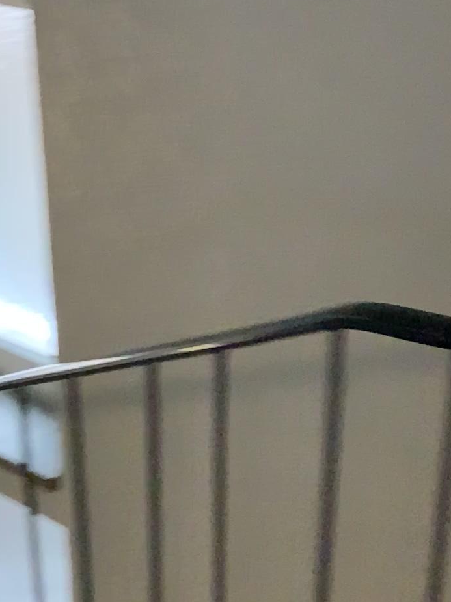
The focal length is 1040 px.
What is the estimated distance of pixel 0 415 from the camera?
100 inches

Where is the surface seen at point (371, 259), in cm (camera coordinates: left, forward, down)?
(-22, 155, -6)

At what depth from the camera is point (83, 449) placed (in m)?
2.14

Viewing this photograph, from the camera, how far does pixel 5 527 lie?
3.07 metres

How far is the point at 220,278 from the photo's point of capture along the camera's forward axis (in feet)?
5.73

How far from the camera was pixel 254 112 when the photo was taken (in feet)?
5.17

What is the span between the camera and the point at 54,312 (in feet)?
6.71

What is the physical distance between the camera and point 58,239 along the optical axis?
77.2 inches

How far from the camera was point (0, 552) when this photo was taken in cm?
307

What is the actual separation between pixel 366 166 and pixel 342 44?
180 mm

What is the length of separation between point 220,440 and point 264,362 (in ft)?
0.60

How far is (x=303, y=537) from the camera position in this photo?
6.26ft

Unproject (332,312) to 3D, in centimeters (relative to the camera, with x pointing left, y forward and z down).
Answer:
(-14, 132, 2)

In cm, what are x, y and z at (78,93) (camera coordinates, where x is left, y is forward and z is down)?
(26, 180, -36)
